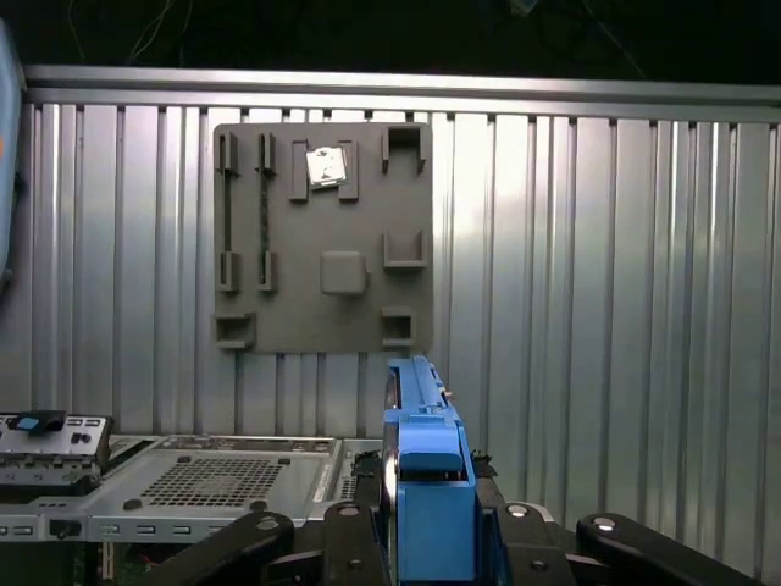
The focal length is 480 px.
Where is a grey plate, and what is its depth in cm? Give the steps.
Position in the image: (323, 233)
Opposite edges: (324, 122), (324, 352)
Size in the image = 352 - 122 = 230 px
Physical size ≈ 21.6 cm
Depth = focal length · physical size / size in the image = 480 · 21.6 / 230 = 45.1 cm
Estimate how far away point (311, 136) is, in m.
0.452
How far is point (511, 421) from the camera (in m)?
0.466
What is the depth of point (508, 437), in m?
0.466
